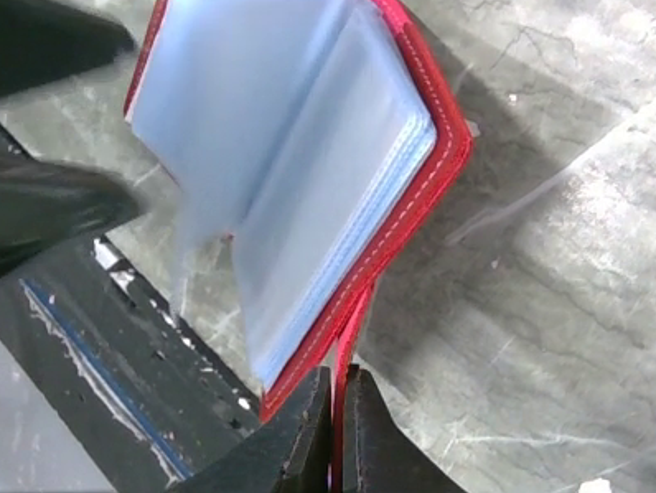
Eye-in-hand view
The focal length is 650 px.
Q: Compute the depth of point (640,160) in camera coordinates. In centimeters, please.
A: 15.0
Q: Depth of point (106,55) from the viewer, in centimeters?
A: 19.7
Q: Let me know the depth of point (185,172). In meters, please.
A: 0.240
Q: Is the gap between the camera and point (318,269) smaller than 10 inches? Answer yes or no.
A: yes
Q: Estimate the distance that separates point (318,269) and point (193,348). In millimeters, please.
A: 120
